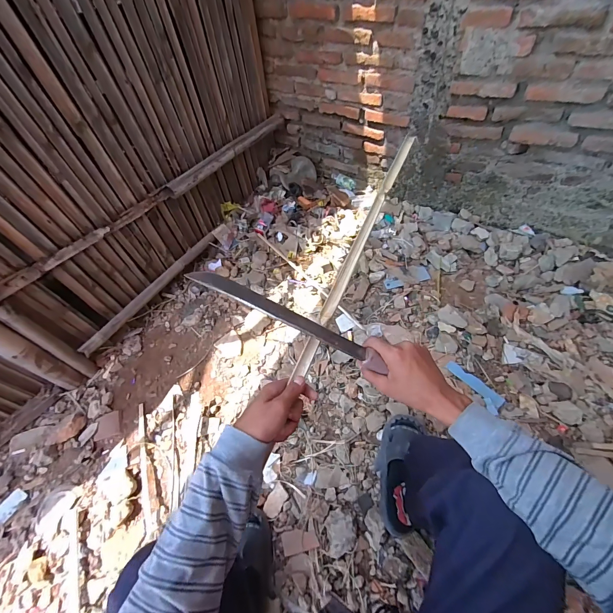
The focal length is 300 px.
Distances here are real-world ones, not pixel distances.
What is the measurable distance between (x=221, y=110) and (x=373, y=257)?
957mm

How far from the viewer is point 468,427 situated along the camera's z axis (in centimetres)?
38.6

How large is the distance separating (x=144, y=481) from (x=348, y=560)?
643 mm

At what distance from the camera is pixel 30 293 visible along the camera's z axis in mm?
968

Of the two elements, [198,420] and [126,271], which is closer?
[198,420]

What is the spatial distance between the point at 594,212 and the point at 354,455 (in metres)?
1.439

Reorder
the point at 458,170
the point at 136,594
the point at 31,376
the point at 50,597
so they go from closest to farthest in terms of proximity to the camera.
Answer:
1. the point at 136,594
2. the point at 50,597
3. the point at 31,376
4. the point at 458,170

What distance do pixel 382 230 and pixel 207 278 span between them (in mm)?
1248

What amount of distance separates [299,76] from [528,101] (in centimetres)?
101.4

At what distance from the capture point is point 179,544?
0.312 m

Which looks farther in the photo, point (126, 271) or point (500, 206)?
point (500, 206)

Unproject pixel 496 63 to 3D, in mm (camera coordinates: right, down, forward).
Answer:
(680, -873, 1081)

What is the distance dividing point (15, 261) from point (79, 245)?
17.6 cm

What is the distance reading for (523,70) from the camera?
1.070 metres

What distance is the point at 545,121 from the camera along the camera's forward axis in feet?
3.807

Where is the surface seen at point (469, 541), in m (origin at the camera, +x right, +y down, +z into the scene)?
(0.222, 0.320, 0.412)

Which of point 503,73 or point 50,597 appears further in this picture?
point 503,73

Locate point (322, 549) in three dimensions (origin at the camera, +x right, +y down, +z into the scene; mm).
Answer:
(42, 643, 800)

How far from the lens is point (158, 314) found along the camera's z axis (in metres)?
1.358

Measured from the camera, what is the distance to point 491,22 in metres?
1.013

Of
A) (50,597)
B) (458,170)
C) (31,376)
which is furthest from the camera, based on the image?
(458,170)

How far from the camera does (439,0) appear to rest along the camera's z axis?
1030 mm

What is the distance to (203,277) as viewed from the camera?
0.442 m
